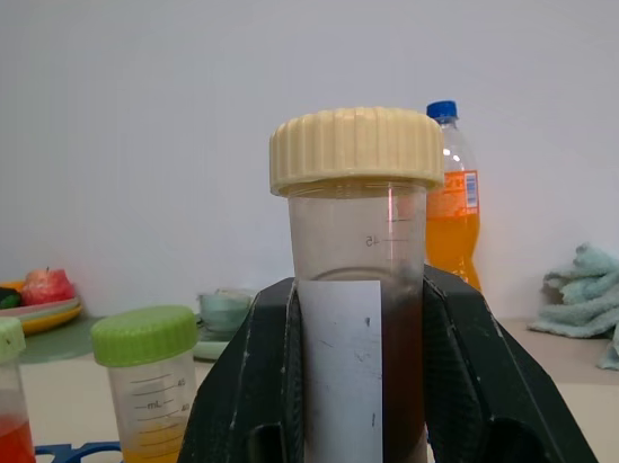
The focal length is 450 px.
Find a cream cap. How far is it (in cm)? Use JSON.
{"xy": [361, 141], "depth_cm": 7.0}
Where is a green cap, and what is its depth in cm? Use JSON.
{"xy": [146, 335], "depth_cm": 14.2}
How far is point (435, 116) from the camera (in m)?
0.46
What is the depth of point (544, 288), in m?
0.51
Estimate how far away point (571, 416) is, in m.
0.06
